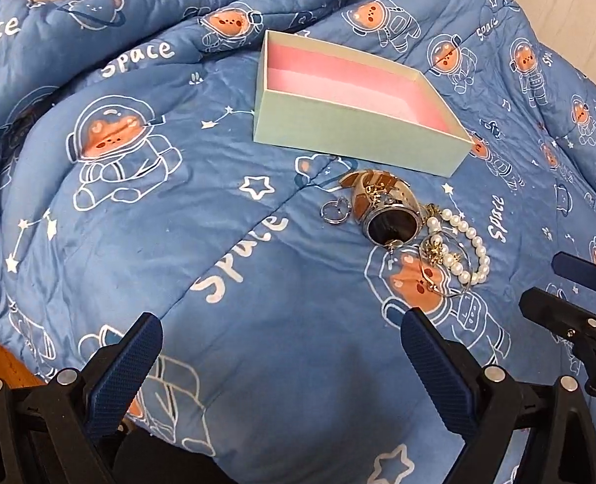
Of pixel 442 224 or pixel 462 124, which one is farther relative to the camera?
pixel 462 124

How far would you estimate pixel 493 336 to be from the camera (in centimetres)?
17.8

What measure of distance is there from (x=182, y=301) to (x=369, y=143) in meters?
0.19

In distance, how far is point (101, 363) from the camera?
71 millimetres

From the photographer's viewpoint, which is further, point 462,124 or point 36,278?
point 462,124

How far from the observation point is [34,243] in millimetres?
146

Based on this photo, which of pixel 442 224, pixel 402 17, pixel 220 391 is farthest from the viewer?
pixel 402 17

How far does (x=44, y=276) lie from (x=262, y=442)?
0.17m

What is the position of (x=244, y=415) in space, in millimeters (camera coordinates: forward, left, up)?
(122, 24, -81)

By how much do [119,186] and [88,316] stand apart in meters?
0.08

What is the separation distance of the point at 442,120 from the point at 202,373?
0.32 meters

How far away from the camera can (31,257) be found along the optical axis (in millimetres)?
145

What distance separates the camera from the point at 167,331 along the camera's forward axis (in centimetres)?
13.2

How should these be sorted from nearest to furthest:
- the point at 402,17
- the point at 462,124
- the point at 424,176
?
the point at 424,176 < the point at 402,17 < the point at 462,124

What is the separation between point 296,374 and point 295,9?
1.272 ft

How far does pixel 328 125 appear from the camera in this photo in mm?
220

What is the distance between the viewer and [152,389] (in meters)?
0.12

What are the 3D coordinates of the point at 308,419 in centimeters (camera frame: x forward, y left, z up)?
(12.6, -0.6, -8.4)

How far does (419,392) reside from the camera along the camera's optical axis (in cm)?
14.4

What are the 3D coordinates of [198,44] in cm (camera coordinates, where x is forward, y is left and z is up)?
(24.9, 10.0, 20.1)

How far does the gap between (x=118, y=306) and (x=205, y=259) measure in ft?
0.18

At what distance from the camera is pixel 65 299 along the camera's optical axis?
141 mm
